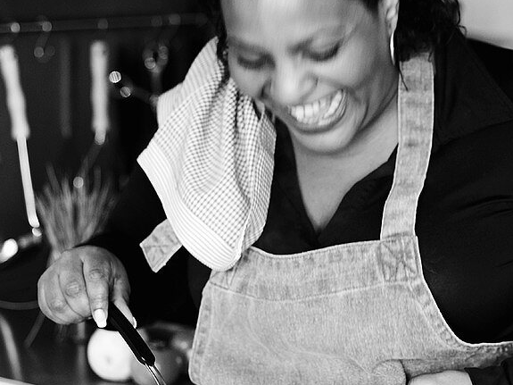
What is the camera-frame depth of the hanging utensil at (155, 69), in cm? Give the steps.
Opposite edges: (155, 40), (155, 97)
True span across the view ≈ 9.3 cm
Span in pixels = 97 − 40 = 57 px
Focal length ≈ 1260 px
Distance = focal length × true span / span in pixels = 1260 × 9.3 / 57 = 205.6 cm
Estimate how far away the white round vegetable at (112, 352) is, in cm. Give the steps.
Opposite edges: (109, 330), (109, 382)
True span across the view ≈ 6.5 cm
Span in pixels = 382 − 330 = 52 px
Distance = focal length × true span / span in pixels = 1260 × 6.5 / 52 = 157.5 cm
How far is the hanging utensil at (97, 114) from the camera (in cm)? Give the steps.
Opposite edges: (100, 40), (82, 186)
True span across the view ≈ 23.1 cm
Span in pixels = √((100 − 82)² + (186 − 40)²) = 147 px
Distance = focal length × true span / span in pixels = 1260 × 23.1 / 147 = 198.0 cm
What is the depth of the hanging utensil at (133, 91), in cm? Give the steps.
Opposite edges: (108, 77), (156, 107)
True span across the view ≈ 9.1 cm
Span in pixels = √((156 − 108)² + (107 − 77)²) = 57 px
Distance = focal length × true span / span in pixels = 1260 × 9.1 / 57 = 201.2 cm
